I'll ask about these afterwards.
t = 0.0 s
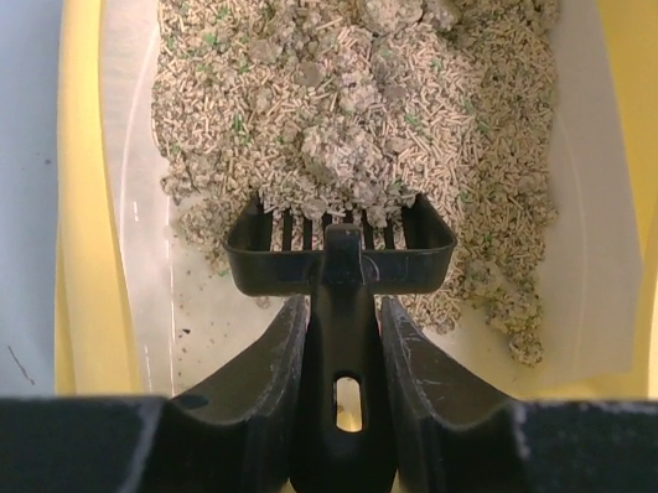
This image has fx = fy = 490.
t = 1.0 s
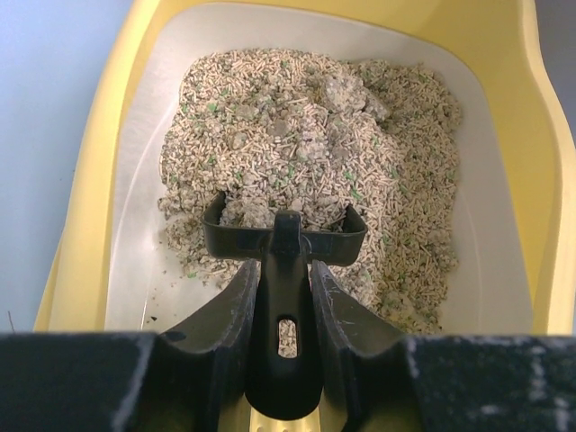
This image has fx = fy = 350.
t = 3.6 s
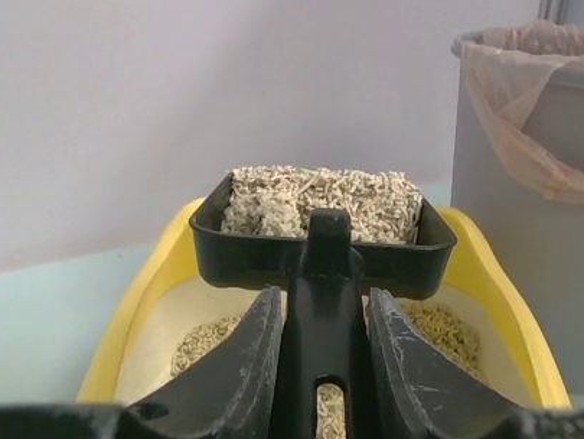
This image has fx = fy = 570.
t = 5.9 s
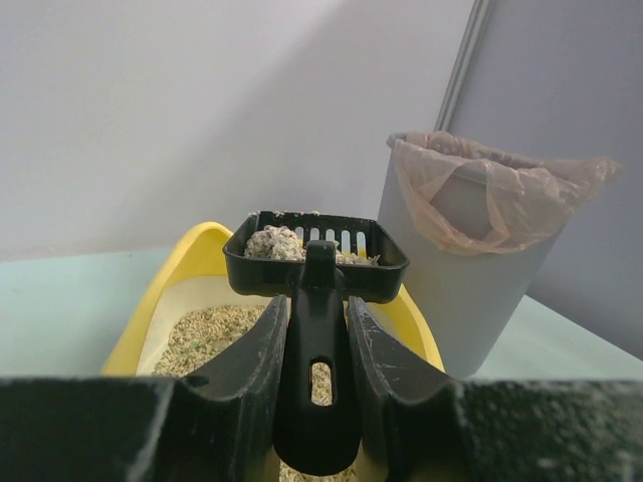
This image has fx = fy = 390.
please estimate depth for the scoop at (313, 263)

Approx. 154 millimeters

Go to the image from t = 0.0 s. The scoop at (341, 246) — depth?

Approx. 159 millimeters

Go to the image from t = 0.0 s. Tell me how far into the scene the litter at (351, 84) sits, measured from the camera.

Approx. 264 millimeters

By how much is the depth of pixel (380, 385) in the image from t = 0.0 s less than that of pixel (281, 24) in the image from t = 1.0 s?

175 millimeters

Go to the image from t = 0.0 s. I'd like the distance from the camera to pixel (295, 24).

Approx. 283 millimeters

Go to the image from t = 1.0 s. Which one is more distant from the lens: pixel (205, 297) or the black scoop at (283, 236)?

Pixel (205, 297)

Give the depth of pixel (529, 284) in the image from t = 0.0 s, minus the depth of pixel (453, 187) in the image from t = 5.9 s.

-84 millimeters

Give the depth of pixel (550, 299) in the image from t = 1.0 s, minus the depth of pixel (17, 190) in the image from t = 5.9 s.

-343 millimeters

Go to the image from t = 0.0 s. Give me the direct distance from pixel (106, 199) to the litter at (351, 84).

Approx. 149 millimeters

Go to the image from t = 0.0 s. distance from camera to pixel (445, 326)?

Approx. 295 millimeters

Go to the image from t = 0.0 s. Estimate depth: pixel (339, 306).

Approx. 138 millimeters

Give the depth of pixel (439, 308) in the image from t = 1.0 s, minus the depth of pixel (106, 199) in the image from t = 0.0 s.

112 millimeters

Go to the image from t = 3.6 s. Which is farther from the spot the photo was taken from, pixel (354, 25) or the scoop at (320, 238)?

Pixel (354, 25)

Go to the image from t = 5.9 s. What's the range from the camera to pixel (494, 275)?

Approx. 416 millimeters

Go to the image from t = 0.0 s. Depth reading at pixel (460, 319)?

Approx. 297 millimeters

